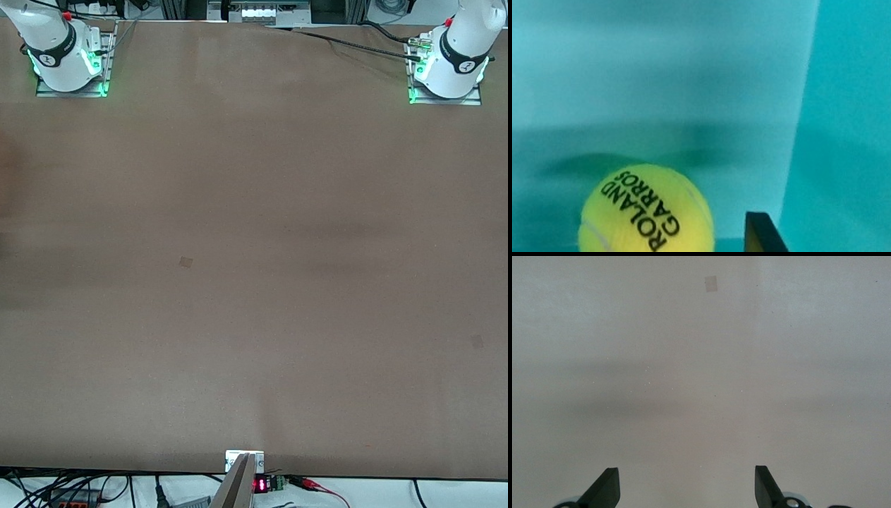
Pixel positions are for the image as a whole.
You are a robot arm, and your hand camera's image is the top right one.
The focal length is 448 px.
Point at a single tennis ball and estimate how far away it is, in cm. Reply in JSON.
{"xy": [644, 237], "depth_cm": 18.9}
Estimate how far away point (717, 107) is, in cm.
25.1
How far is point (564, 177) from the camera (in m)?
0.248
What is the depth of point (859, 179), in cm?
21.5
